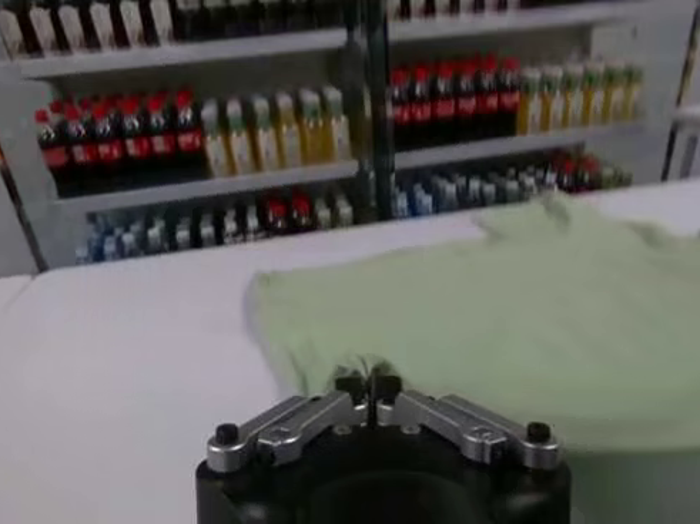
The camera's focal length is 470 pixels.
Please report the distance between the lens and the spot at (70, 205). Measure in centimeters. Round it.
Maybe 130 cm.

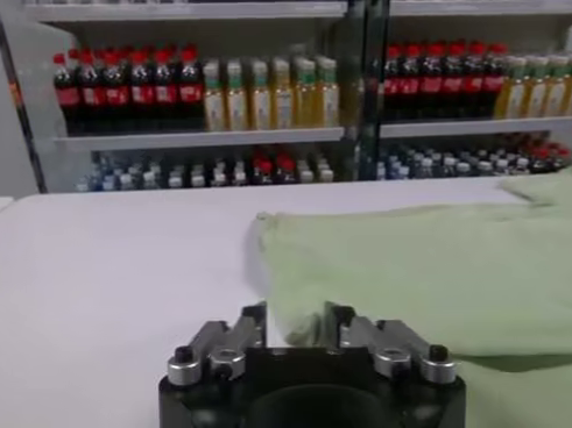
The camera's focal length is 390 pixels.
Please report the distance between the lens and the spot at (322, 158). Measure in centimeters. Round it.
Maybe 142 cm.

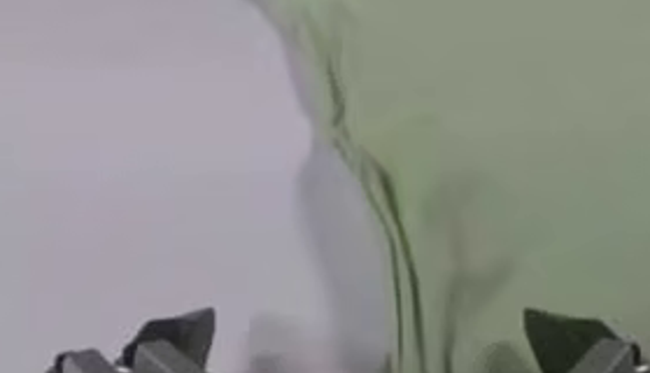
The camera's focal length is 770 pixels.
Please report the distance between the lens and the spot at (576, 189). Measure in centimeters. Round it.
Maybe 32 cm.

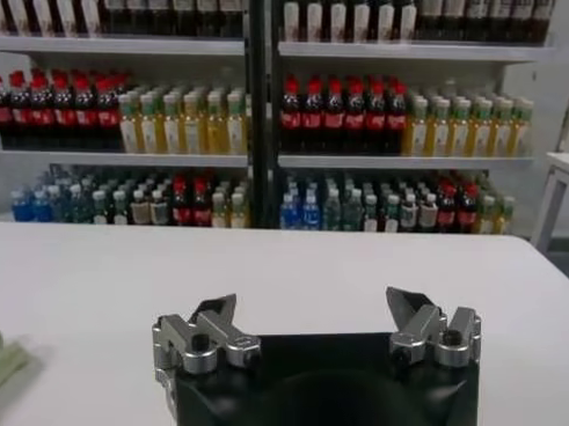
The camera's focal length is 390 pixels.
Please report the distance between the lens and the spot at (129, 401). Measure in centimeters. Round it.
Maybe 34 cm.

